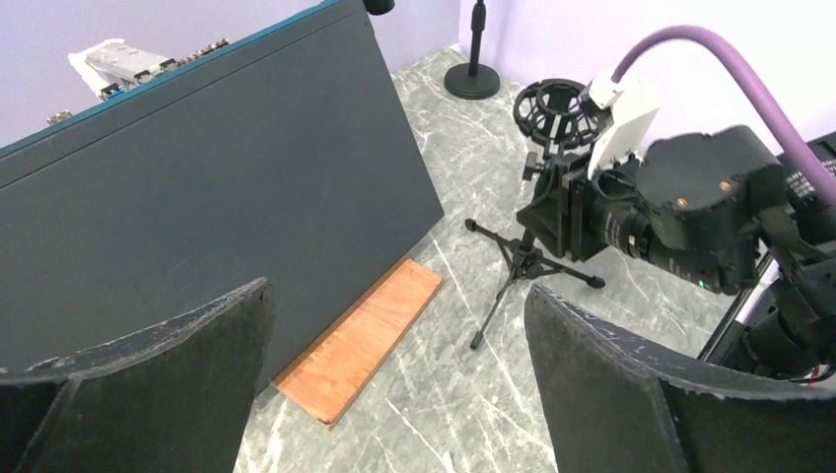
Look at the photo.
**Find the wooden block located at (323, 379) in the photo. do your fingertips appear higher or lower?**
higher

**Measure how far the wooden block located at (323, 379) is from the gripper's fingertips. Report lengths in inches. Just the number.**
14

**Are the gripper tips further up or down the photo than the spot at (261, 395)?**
up

